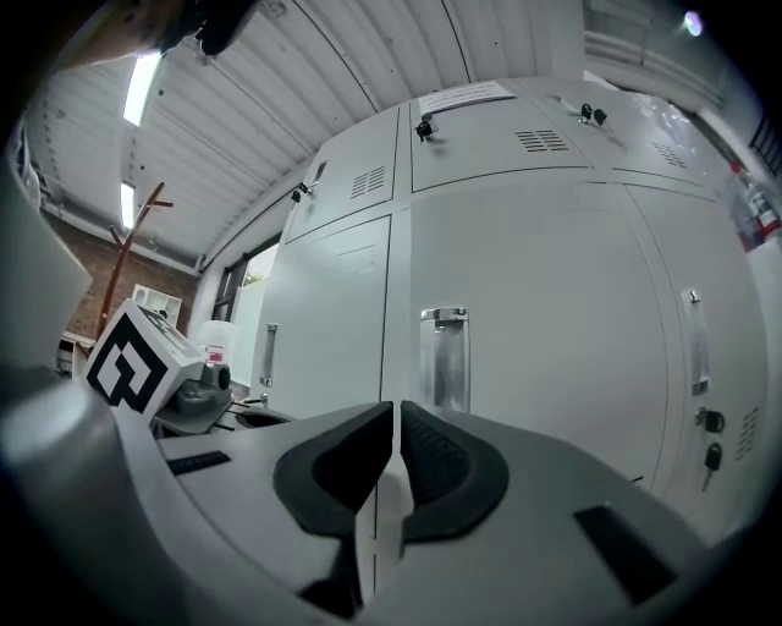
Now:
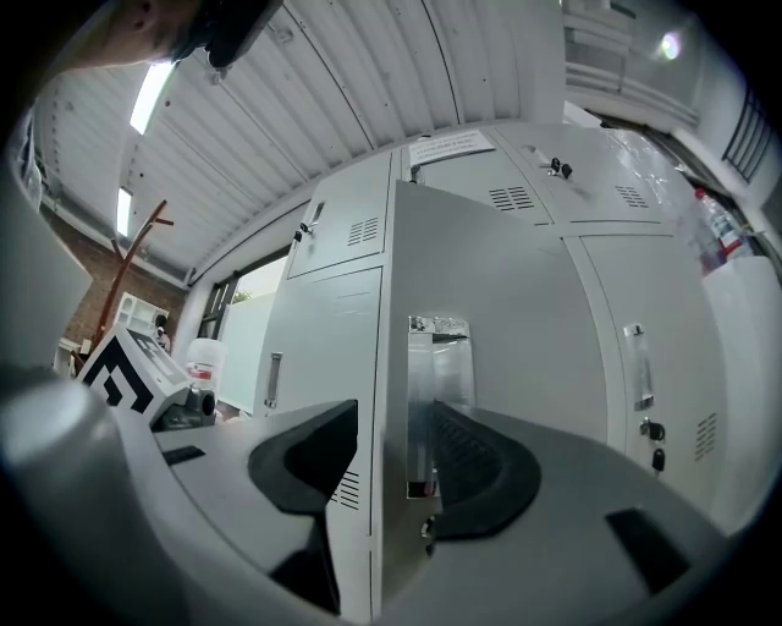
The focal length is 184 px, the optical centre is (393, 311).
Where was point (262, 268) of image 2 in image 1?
[271, 248]
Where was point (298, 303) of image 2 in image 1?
[296, 268]
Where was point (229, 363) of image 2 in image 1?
[239, 344]
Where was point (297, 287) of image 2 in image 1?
[295, 250]
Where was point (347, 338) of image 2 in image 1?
[349, 300]
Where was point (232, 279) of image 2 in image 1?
[242, 262]
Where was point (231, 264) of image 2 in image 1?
[240, 247]
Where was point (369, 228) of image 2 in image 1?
[375, 177]
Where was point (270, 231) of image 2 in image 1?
[277, 210]
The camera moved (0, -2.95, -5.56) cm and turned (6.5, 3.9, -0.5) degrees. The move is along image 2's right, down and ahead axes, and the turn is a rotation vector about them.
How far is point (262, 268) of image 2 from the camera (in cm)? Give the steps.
Match in image 1: (271, 248)
Lens distortion: too large to triangulate
Depth by eye: about 216.1 cm
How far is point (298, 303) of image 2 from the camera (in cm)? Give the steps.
Match in image 1: (296, 268)
Lens distortion: too large to triangulate
Depth by eye: about 35.6 cm
